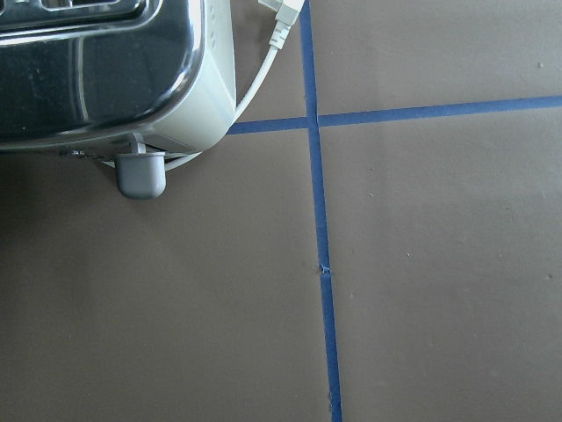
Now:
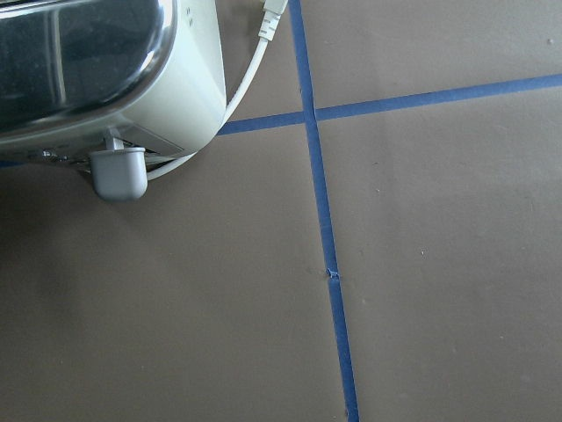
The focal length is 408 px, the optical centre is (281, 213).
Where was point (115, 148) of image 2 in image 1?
[139, 151]
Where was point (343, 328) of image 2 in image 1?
[331, 319]
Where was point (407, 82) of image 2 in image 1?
[404, 95]
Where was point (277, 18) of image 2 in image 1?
[288, 28]
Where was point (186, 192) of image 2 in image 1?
[193, 186]
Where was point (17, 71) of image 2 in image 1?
[63, 86]
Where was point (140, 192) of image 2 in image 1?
[159, 192]
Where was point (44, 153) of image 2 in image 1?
[73, 152]
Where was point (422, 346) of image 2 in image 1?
[402, 340]
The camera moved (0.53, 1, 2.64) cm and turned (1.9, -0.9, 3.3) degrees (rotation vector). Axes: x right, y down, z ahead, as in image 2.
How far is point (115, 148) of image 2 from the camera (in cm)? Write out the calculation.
Match in image 1: (139, 151)
Lens distortion: small
Without the rotation = (139, 151) rotated by (-1.9, 0.9, -3.3) degrees = (144, 173)
Disparity in x = 144 − 115 = 29 px
Pixels from centre = 144 − 281 = -137 px
Depth = (focal length × move right − pixels from centre × move ahead) / disparity = (408 × 0.53 − (-137) × 2.64) / 29 = (216.24 − (-361.68)) / 29 = 577.92 / 29 = 19.9 cm
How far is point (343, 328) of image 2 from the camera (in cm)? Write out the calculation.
Match in image 1: (331, 319)
Lens distortion: small
Without the rotation = (331, 319) rotated by (-1.9, 0.9, -3.3) degrees = (344, 331)
Disparity in y = 331 − 328 = 3 px, too small to triangulate
Estimated depth ≈ 34.3 cm
